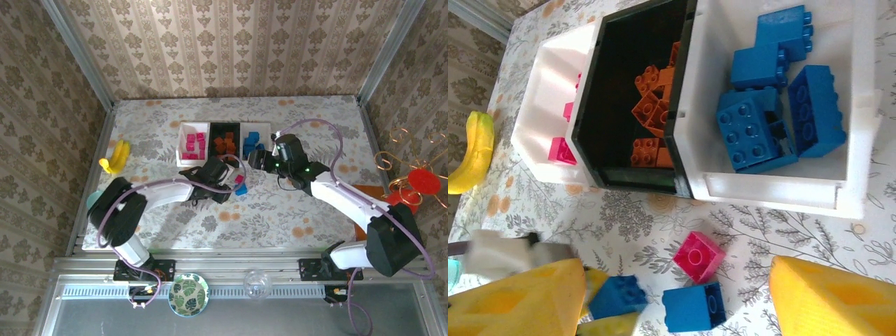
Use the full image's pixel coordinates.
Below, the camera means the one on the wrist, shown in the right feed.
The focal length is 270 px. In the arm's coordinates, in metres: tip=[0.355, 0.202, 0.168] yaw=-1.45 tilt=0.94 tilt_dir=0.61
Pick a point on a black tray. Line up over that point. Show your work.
Black tray: at (619, 84)
Spot straight below the gripper: (779, 268)
Error right in the picture ≈ -0.137 m
Error up in the picture ≈ 0.199 m
Picture right, in the arm's axes = (cos(yaw), sin(yaw)) = (cos(-1.45), sin(-1.45)) = (0.121, -0.993)
Picture up, in the arm's axes = (-sin(yaw), cos(yaw)) = (0.993, 0.121)
Move = error right · picture right + error up · picture up = -0.137 · (0.121, -0.993) + 0.199 · (0.993, 0.121) = (0.181, 0.160) m
Target = tip + move = (0.355, 0.202) + (0.181, 0.160) = (0.536, 0.362) m
Length of the move = √(0.181² + 0.160²) = 0.242 m
Lined up before moving (within 0.02 m)? 0.242 ≥ 0.02, so no
